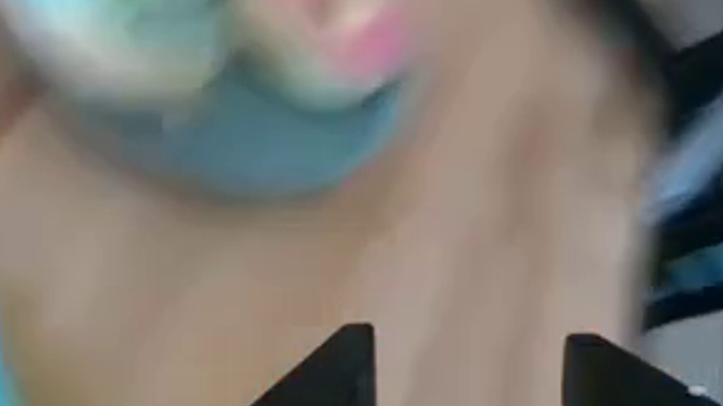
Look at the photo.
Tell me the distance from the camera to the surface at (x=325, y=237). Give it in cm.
41.5 cm
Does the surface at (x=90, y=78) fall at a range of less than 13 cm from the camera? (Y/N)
N
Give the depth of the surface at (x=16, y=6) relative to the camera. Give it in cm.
32.1 cm
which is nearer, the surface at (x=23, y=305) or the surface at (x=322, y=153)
the surface at (x=23, y=305)
